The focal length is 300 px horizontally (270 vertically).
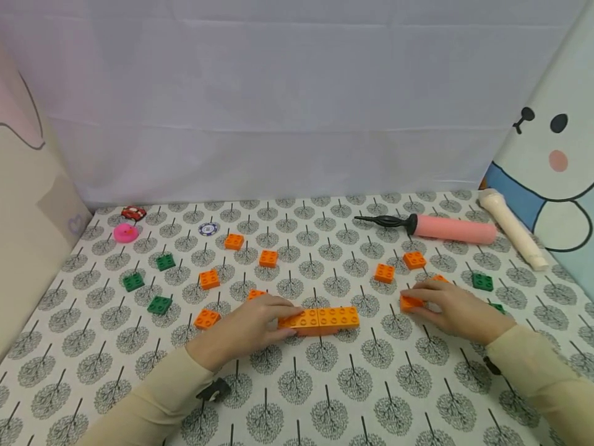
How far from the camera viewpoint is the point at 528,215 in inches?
25.74

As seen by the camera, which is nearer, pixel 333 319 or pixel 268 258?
pixel 333 319

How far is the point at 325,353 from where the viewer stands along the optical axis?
47.1 cm

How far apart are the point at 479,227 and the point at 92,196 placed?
856 millimetres

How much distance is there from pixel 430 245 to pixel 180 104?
582mm

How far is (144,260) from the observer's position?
0.601 metres

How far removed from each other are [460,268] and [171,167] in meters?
0.639

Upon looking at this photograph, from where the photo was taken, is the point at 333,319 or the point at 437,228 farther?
the point at 437,228

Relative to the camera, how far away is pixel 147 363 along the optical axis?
0.459 meters

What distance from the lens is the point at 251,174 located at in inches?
26.41

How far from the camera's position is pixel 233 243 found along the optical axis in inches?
24.29

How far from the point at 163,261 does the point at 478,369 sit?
584 mm

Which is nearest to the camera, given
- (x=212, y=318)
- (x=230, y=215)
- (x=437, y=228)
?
(x=212, y=318)

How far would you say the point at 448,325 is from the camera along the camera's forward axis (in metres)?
0.433

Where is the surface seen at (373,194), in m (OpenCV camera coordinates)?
(0.192, -0.079, 0.743)

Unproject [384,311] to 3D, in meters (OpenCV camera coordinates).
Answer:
(0.154, 0.171, 0.520)

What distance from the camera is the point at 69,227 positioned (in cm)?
61.3

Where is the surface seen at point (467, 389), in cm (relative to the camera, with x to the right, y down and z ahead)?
(24.7, 26.7, 43.1)

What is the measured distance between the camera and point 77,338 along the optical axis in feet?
1.596

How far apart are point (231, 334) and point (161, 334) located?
187mm

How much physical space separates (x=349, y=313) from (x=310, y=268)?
14.6 centimetres

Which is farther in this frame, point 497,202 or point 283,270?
point 497,202

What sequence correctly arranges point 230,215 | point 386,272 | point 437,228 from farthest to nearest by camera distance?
1. point 230,215
2. point 437,228
3. point 386,272
